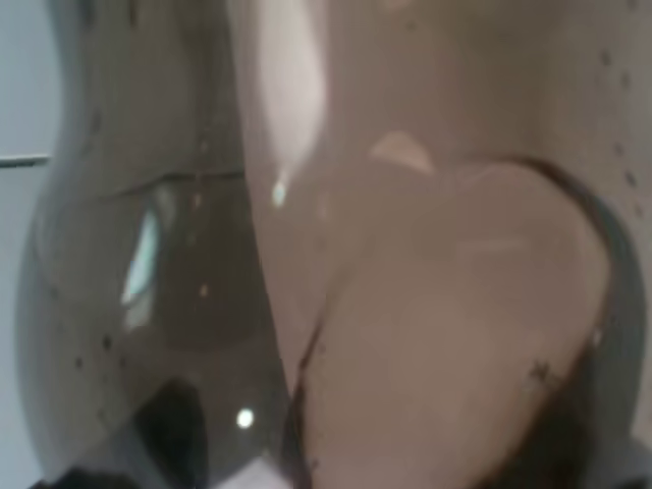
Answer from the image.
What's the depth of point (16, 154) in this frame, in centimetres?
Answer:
Its depth is about 41.6 cm.
